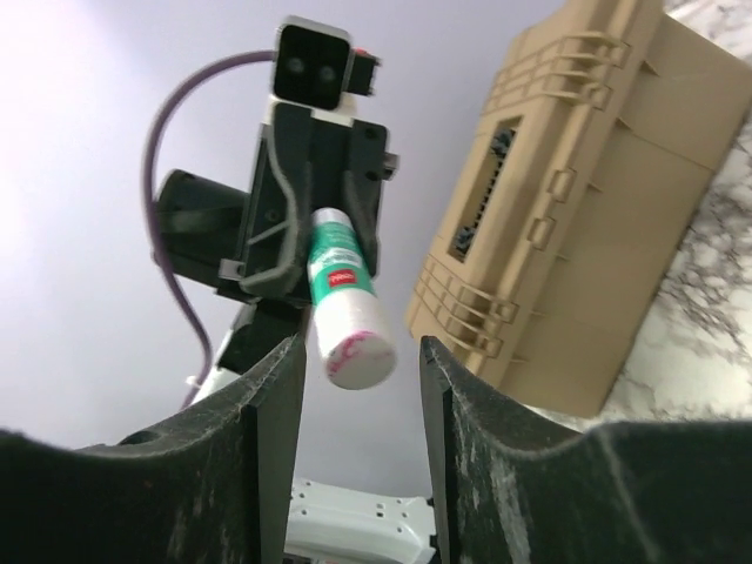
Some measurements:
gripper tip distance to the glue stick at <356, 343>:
34 millimeters.
